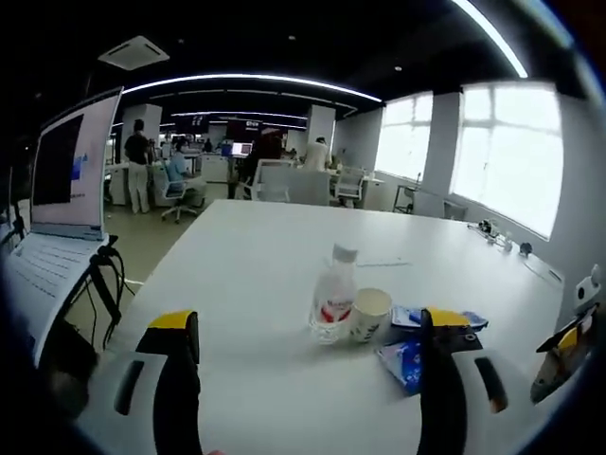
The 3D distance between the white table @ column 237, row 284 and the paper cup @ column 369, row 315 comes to 0.28 m.
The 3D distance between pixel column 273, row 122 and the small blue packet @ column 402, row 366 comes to 6.17 m.
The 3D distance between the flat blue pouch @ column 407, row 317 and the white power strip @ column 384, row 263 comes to 0.26 m.
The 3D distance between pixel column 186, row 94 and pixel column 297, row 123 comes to 3.51 m.
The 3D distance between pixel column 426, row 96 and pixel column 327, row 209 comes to 3.45 m.
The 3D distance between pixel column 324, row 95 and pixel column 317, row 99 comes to 0.29 m.
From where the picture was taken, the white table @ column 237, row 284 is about 0.40 m away.
